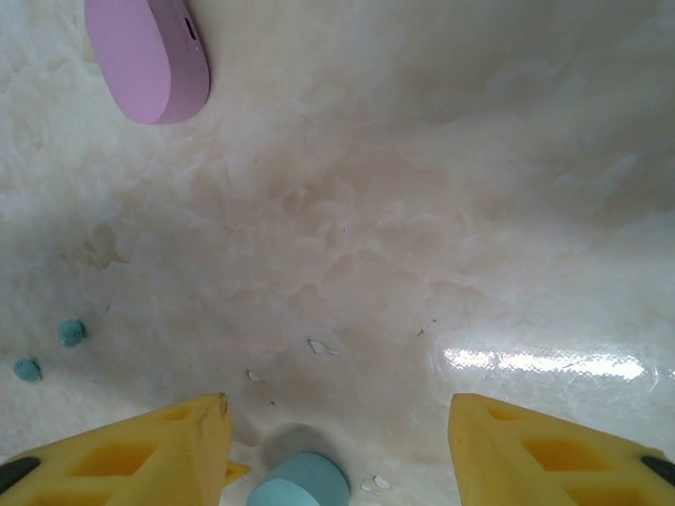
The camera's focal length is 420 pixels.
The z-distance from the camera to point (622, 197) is 11.5 centimetres.
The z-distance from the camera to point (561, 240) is 12.6 centimetres.
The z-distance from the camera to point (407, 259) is 15.4 centimetres.
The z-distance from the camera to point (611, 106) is 11.0 centimetres.
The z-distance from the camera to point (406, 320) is 16.2 centimetres.
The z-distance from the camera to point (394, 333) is 16.7 centimetres.
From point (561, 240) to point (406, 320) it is 6.3 centimetres.
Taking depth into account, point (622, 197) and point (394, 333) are 9.0 centimetres apart.
